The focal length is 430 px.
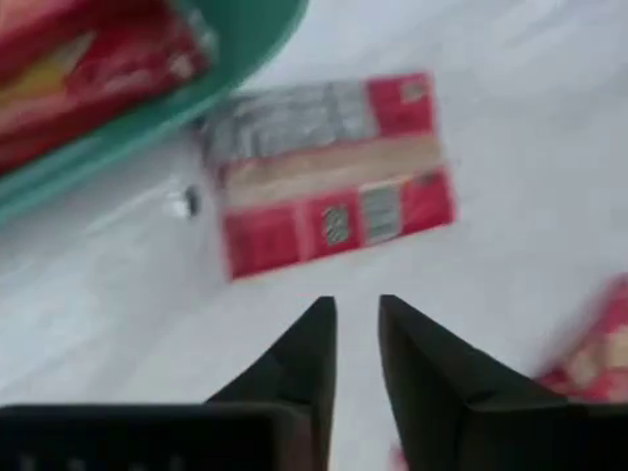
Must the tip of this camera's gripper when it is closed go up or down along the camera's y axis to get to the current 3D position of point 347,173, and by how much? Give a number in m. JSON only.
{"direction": "up", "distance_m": 0.058}

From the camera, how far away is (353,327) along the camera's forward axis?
0.277 m

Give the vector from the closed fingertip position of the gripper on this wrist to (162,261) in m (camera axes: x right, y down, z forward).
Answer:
(-0.096, -0.006, 0.129)

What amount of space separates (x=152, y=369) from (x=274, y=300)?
3.08 inches

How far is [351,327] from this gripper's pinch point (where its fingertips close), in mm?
172

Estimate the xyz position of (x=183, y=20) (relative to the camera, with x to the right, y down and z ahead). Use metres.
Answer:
(-0.067, -0.111, 0.219)

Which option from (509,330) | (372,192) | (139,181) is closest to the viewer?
(139,181)

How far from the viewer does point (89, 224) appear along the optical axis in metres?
0.226

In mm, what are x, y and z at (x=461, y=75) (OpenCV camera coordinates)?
(106, -115, 303)

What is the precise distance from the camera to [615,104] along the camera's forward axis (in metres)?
0.355

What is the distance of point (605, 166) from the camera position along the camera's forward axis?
1.153ft

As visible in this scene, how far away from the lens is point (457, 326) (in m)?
0.304

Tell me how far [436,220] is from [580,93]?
0.582ft

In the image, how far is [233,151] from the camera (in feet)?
0.792

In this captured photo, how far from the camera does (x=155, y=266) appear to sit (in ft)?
0.776

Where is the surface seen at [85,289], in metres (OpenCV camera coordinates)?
(-0.121, 0.029, 0.225)

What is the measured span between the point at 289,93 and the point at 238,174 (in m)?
0.060

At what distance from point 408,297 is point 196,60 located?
0.196 meters

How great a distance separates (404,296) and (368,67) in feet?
0.508

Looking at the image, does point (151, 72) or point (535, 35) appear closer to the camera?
point (151, 72)

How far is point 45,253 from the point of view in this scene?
21.9cm

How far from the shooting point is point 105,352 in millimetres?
229

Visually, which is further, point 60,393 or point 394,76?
point 394,76

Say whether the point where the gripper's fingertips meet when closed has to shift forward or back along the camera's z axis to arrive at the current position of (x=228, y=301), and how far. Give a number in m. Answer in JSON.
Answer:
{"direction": "forward", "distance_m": 0.141}

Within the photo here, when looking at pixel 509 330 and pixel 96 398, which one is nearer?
pixel 96 398

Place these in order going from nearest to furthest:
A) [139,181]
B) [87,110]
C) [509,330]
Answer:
1. [87,110]
2. [139,181]
3. [509,330]

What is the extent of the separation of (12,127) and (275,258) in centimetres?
14.3
